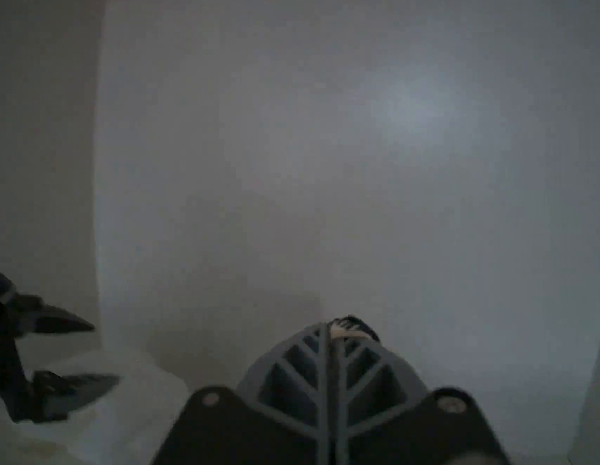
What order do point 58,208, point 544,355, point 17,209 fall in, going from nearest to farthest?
point 544,355 → point 17,209 → point 58,208

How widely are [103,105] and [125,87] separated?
0.211ft

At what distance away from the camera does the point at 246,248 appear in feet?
2.014

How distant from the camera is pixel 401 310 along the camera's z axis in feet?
1.803

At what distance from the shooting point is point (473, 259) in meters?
0.506

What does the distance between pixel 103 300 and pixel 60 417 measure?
50.7cm

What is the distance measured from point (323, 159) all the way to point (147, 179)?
1.116 ft

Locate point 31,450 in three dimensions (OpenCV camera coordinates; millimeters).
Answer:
(-317, 249, 336)

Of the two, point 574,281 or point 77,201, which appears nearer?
point 574,281

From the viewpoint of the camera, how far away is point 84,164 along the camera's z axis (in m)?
0.668

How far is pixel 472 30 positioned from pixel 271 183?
1.317ft

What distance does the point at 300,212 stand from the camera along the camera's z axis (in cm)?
57.7

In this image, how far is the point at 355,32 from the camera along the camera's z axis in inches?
20.25

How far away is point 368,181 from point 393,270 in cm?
15.1

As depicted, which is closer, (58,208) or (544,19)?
(544,19)

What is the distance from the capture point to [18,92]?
51.8 centimetres

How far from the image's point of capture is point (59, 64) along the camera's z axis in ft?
1.913

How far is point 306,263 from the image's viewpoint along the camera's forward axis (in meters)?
0.586

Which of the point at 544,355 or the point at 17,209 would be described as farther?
the point at 17,209

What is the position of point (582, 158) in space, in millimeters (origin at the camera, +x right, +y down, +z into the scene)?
(425, -114, 440)

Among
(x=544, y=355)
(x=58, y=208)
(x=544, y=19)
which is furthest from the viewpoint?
(x=58, y=208)

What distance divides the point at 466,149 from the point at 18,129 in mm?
728

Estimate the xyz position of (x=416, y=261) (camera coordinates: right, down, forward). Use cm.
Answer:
(18.5, 4.6, 53.3)
